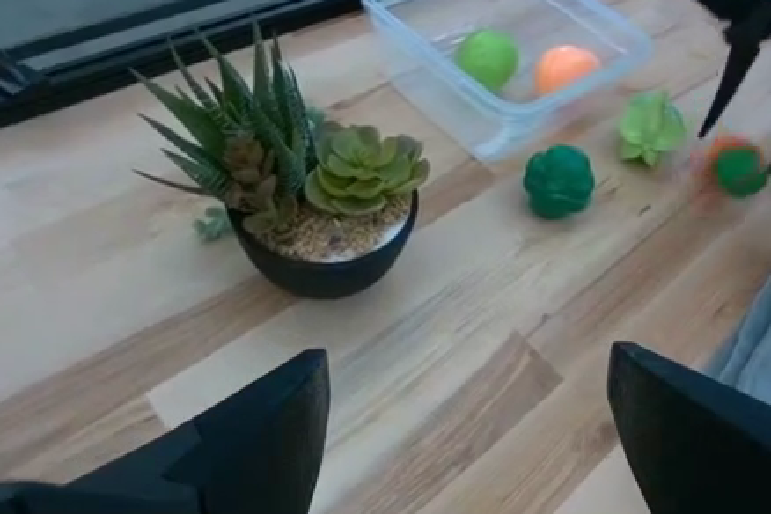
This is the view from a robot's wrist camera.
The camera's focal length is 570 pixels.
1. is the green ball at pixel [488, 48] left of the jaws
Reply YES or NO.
NO
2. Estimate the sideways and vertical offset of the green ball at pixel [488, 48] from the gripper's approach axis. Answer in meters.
right: 0.046 m, then up: 0.068 m
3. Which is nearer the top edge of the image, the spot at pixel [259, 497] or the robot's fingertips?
the robot's fingertips
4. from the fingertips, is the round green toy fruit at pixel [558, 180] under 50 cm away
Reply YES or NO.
YES
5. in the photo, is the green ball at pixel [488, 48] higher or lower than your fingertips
higher
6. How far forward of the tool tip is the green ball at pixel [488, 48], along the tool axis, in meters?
0.373 m
